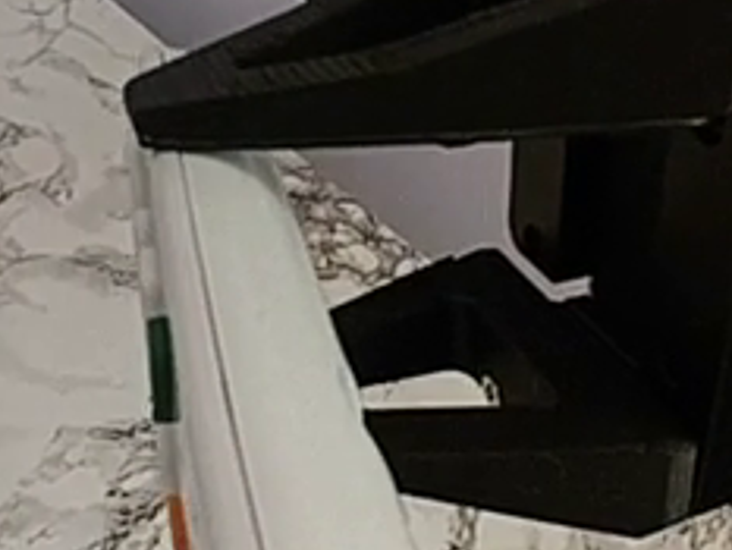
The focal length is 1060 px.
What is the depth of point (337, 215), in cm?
66.6
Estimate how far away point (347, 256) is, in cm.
63.4
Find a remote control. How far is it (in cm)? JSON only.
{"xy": [278, 510], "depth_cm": 8.3}
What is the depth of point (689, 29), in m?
0.124
